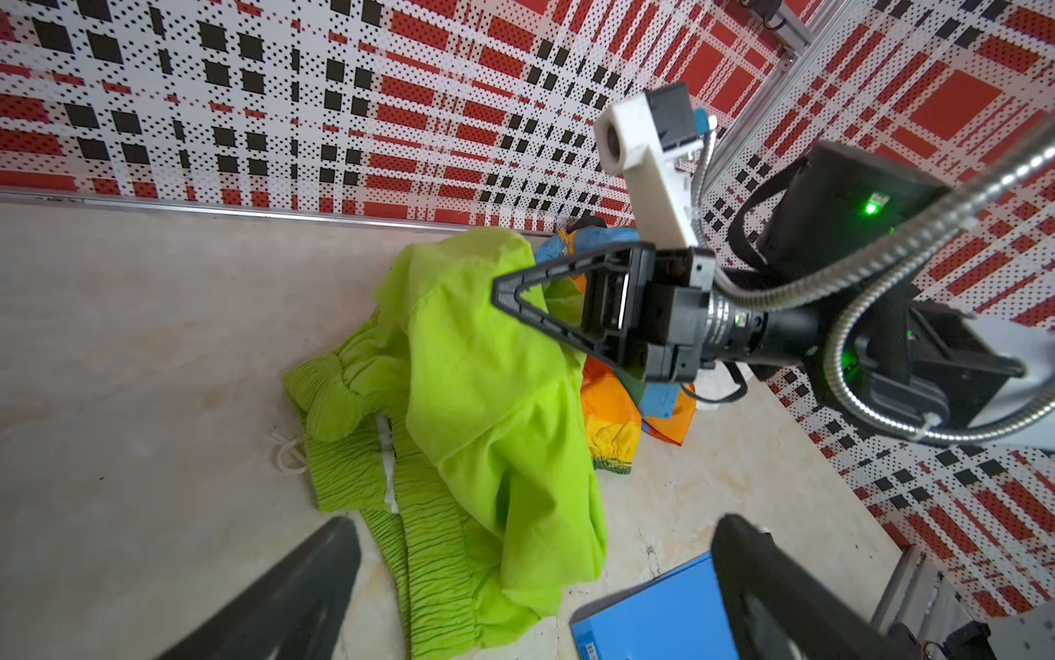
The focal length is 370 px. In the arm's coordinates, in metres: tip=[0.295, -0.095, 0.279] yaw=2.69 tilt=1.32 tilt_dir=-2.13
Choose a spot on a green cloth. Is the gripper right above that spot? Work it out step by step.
Green cloth: pixel (514, 518)
Going straight down, the gripper lands: below the picture
Offset right in the picture ≈ 0.047 m
Offset up in the picture ≈ 0.065 m
Picture right, in the arm's axes = (cos(yaw), sin(yaw)) = (cos(2.69), sin(2.69)) = (-0.900, 0.436)
Picture up, in the arm's axes = (-sin(yaw), cos(yaw)) = (-0.436, -0.900)
Move = offset right · picture right + offset up · picture up = 0.047 · (-0.900, 0.436) + 0.065 · (-0.436, -0.900) = (-0.071, -0.038) m
Goal = tip + move = (0.295, -0.095) + (-0.071, -0.038) = (0.224, -0.133) m
Distance to move = √((-0.071)² + (-0.038)²) = 0.081 m
Lined up (within 0.02 m)? 0.081 ≥ 0.02, so no
